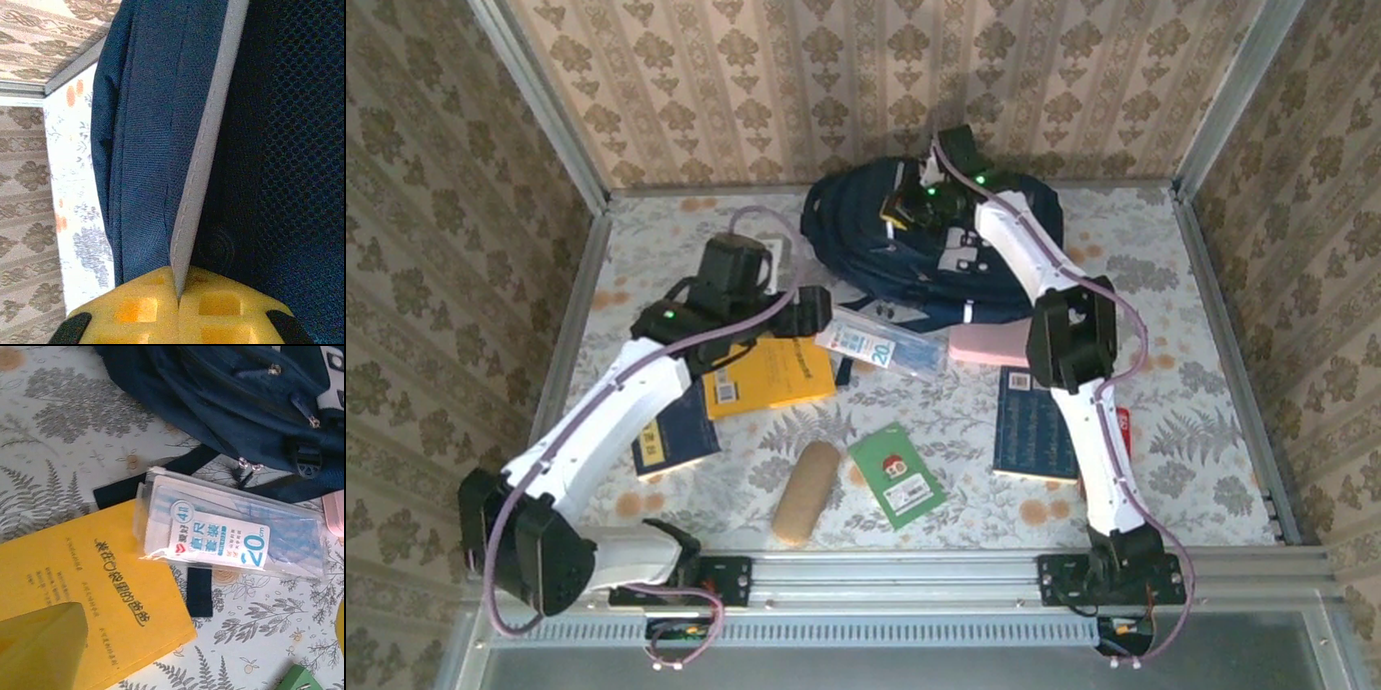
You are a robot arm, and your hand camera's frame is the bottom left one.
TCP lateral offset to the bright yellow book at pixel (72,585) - Left by 11.5 cm.
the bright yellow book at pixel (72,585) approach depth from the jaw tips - 12.9 cm.
